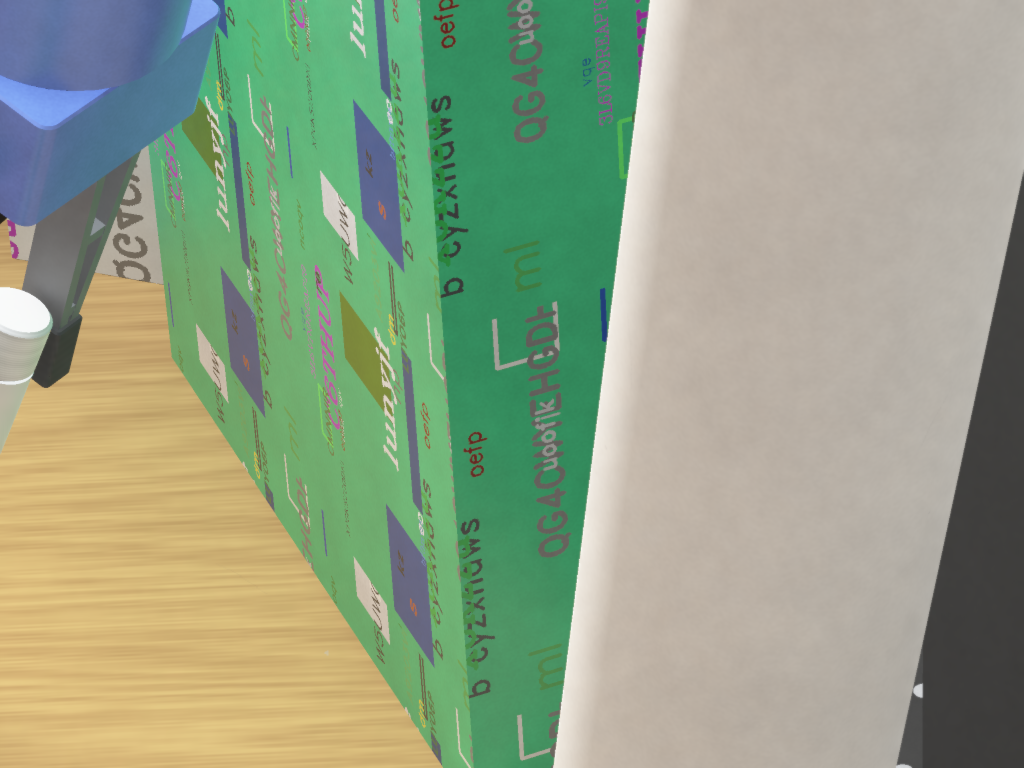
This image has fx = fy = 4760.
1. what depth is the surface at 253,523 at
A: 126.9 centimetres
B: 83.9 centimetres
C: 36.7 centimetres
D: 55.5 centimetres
A
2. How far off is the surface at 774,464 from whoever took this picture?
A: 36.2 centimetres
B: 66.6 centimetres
B
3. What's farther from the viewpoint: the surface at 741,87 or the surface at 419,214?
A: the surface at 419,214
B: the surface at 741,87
A
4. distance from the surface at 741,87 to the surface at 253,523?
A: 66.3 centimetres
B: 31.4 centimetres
A
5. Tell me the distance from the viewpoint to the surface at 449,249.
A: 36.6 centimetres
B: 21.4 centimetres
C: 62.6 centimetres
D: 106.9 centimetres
D
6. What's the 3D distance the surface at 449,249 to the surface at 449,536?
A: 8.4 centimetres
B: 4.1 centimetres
A
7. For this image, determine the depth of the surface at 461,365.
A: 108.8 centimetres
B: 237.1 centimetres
A
